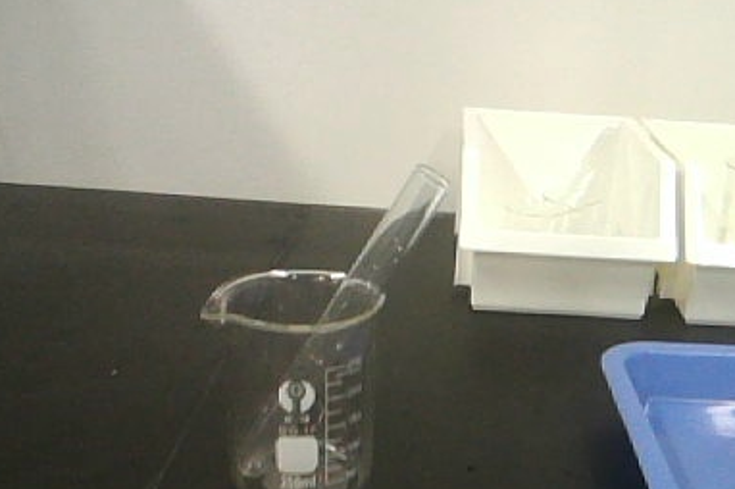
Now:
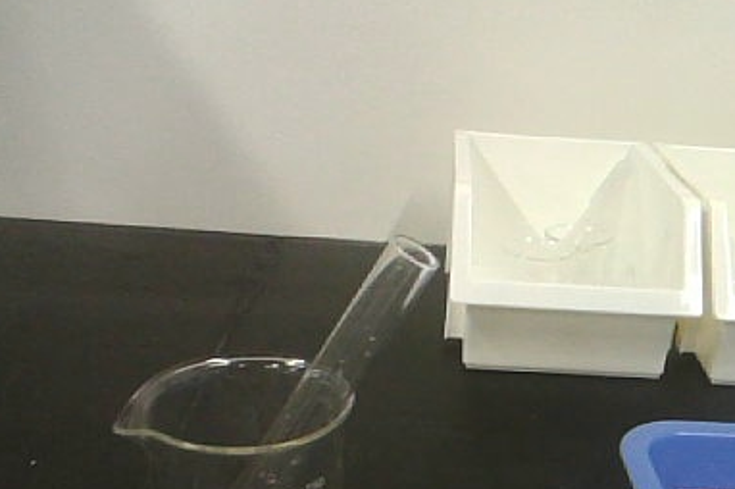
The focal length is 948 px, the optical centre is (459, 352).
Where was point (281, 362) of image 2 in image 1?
[326, 275]
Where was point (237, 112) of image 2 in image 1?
[268, 92]
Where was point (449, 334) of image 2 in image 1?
[458, 281]
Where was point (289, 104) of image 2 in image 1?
[315, 85]
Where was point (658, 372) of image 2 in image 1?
[640, 313]
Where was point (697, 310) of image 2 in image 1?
[672, 256]
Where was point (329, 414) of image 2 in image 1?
[365, 307]
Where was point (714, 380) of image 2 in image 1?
[688, 320]
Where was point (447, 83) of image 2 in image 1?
[456, 66]
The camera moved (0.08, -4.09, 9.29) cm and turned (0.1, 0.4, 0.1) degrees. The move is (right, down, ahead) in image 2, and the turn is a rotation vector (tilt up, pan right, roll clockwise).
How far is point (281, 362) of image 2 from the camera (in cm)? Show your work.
Match in image 1: (326, 275)
Lens distortion: small
Without the rotation = (326, 275) rotated by (-0.1, -0.4, -0.1) degrees = (319, 277)
Parallax in y = 277 − 362 = -85 px
Pixels from centre = 277 − 352 = -75 px
Depth = (focal length × move down − pixels from centre × move ahead) ÷ parallax = (948 × (-4.09) − (-75) × 9.29) ÷ (-85) = (-3877.32 − (-696.75)) ÷ (-85) = -3180.57 ÷ (-85) = 37.4 cm
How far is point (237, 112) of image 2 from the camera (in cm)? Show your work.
Match in image 1: (268, 92)
Lens distortion: small
Without the rotation = (268, 92) rotated by (-0.1, -0.4, -0.1) degrees = (261, 94)
Parallax in x = 261 − 237 = 24 px
Pixels from centre = 261 − 459 = -198 px
Depth = (focal length × move right − pixels from centre × move ahead) ÷ parallax = (948 × 0.08 − (-198) × 9.29) ÷ 24 = (75.84 − (-1839.42)) ÷ 24 = 1915.26 ÷ 24 = 79.8 cm
